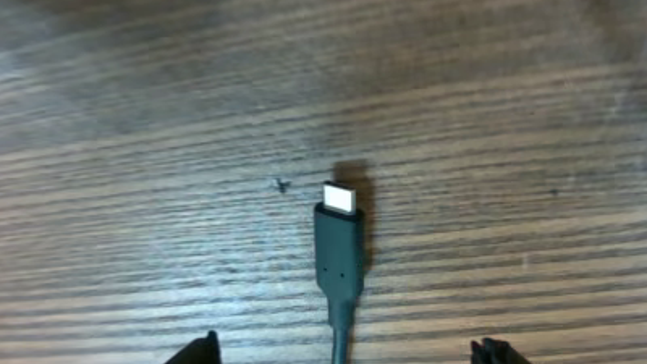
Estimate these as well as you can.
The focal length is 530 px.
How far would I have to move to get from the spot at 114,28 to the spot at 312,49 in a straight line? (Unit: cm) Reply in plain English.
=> I get 4.6 cm.
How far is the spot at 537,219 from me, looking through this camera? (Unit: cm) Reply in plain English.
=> It's 11.6 cm away.
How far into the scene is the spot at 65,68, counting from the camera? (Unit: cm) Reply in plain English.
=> 12.7 cm, roughly.
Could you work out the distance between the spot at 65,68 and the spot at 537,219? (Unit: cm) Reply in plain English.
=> Approximately 11.6 cm.
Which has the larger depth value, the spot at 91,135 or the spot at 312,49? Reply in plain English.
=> The spot at 91,135, it's more distant.
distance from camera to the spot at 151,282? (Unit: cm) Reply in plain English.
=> Estimated at 15.2 cm.
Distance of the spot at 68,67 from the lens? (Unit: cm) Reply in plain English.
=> Estimated at 12.7 cm.
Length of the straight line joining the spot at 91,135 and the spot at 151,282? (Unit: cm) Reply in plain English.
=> Close to 4.5 cm.
